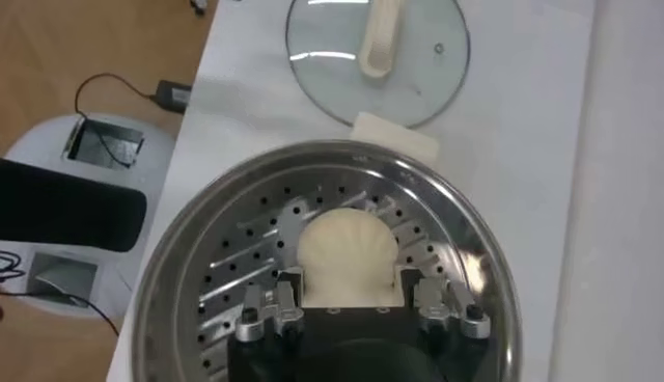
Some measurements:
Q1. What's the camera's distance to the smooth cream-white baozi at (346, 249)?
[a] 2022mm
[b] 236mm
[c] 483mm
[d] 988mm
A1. b

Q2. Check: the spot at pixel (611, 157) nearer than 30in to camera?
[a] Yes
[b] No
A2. a

